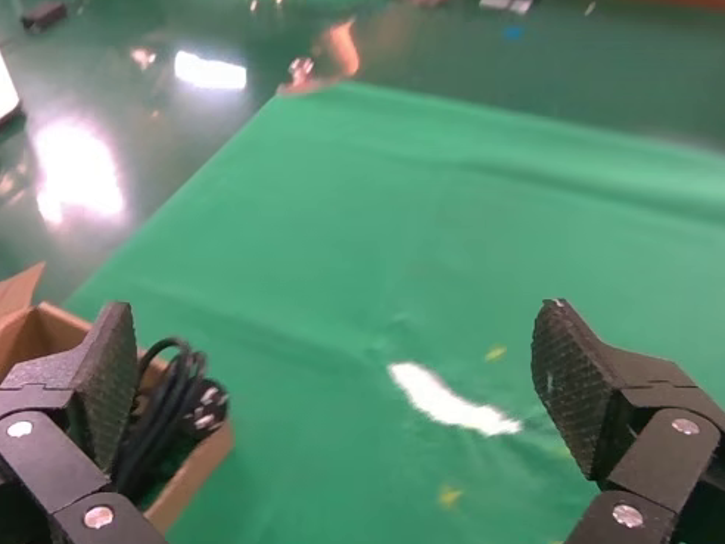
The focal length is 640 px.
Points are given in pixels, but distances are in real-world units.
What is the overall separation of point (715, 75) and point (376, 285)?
7.680 ft

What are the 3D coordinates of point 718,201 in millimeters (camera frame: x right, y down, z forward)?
(336, -67, 646)

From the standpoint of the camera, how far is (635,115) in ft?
7.246

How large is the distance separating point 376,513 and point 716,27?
2921mm

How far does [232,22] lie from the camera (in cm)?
279.2

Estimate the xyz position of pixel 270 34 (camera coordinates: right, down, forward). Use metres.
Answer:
(-0.394, -1.003, 2.708)

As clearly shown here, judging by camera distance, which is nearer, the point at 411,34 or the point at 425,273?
the point at 425,273

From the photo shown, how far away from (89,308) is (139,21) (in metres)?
2.687

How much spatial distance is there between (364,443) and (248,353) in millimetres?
118

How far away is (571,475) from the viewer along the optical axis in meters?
0.430

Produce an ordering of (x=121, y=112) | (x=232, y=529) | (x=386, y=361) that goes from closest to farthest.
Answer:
(x=232, y=529)
(x=386, y=361)
(x=121, y=112)

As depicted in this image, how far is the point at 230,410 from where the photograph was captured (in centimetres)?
45.4

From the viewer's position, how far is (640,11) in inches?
111.38

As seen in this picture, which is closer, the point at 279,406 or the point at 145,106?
the point at 279,406

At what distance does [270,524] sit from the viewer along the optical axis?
39.4cm

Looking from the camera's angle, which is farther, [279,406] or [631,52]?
[631,52]

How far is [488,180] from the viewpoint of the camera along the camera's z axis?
666mm

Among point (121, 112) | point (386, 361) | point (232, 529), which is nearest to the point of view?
point (232, 529)

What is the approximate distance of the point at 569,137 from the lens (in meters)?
0.723

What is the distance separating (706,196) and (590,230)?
0.131 meters

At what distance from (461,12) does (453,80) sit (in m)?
0.605

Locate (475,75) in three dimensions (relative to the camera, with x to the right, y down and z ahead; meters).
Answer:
(0.405, -0.717, 2.420)

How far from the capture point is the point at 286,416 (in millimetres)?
453
